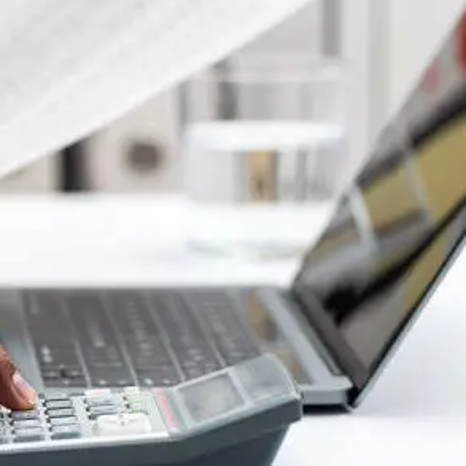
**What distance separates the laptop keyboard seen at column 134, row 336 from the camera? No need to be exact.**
Maybe 1180mm.

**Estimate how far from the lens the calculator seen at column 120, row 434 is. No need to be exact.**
983mm.

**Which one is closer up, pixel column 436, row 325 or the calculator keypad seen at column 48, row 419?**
Should be the calculator keypad seen at column 48, row 419.

